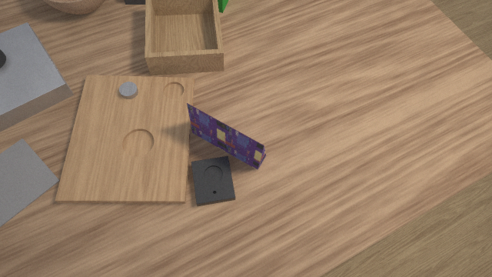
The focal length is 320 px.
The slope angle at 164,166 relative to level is 0°.
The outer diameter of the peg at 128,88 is 26 mm.
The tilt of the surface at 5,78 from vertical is 90°.
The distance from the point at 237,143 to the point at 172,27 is 265 mm.
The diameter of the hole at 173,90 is 31 mm.
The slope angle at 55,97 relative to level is 90°.
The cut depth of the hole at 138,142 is 6 mm.
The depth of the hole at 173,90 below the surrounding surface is 5 mm.
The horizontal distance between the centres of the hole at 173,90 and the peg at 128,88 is 66 mm.
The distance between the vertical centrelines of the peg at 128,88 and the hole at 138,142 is 87 mm.
